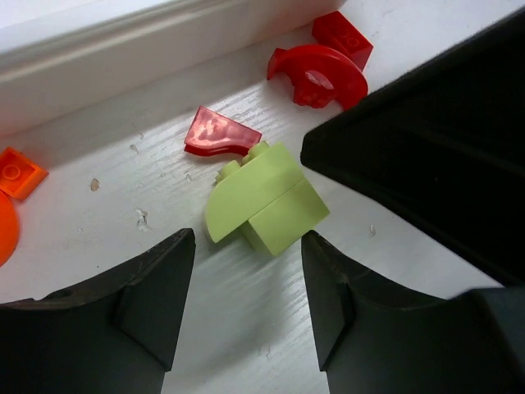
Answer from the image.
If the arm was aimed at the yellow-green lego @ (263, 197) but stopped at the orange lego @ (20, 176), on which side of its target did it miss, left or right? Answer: left
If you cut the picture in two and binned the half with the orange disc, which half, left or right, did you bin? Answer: left
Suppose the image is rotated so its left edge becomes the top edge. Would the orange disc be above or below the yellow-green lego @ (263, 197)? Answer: above
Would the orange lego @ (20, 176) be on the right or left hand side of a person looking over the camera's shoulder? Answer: left
